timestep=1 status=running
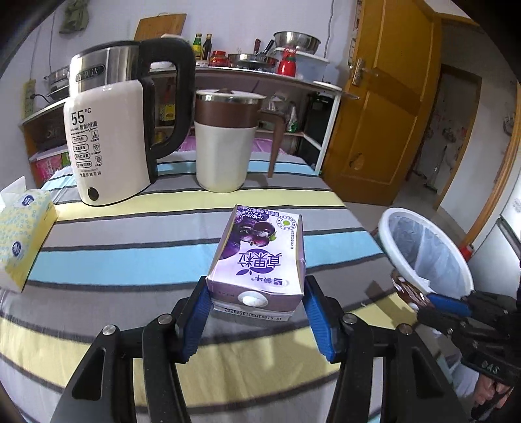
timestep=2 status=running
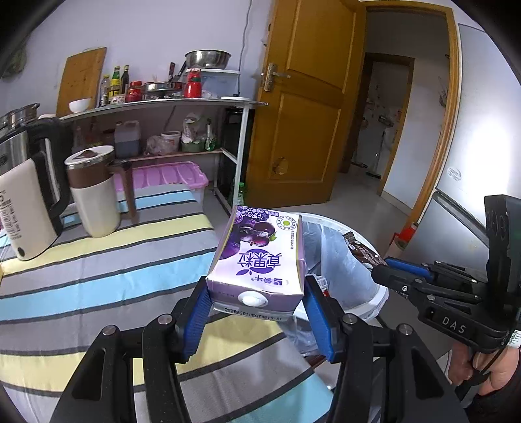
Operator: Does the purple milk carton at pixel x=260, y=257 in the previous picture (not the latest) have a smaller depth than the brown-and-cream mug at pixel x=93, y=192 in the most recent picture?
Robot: Yes
